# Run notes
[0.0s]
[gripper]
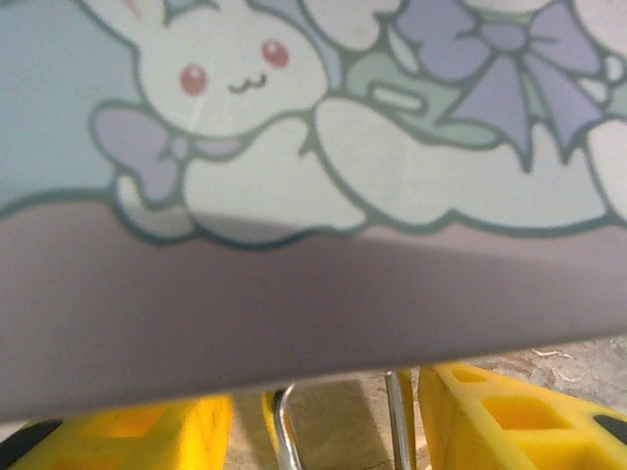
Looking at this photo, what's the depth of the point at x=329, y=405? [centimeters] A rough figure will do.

Estimated at 10 cm.

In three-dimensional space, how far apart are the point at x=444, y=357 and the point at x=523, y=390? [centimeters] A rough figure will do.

Roughly 4 cm in a straight line.

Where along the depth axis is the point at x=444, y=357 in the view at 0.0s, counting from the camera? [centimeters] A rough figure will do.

It's about 5 cm away.

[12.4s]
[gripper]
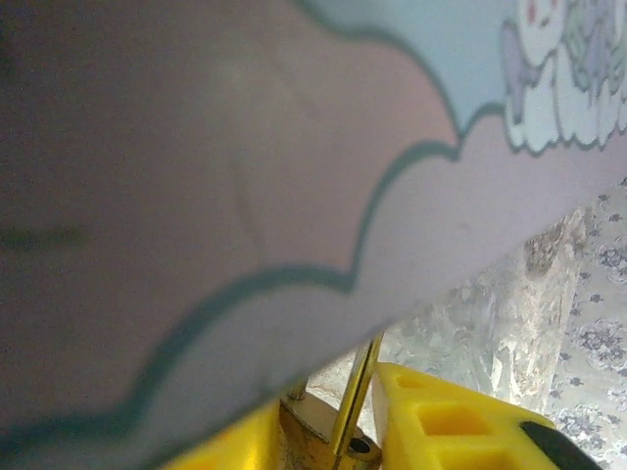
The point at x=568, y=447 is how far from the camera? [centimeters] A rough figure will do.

It's roughly 6 cm from the lens.

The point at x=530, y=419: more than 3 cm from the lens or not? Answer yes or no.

Yes

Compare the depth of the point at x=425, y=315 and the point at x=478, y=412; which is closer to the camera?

The point at x=478, y=412 sits closer.

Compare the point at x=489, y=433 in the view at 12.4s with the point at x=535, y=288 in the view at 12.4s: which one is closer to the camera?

Looks like the point at x=489, y=433 in the view at 12.4s.

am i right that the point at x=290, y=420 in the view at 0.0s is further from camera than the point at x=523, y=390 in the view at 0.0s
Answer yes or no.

Yes

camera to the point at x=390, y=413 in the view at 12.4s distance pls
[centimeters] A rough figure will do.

Roughly 7 cm from the viewpoint.

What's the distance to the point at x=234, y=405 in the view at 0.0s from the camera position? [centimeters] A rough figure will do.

I'd estimate 9 cm.

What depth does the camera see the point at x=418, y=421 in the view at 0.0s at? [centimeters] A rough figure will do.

Looks like 10 cm.

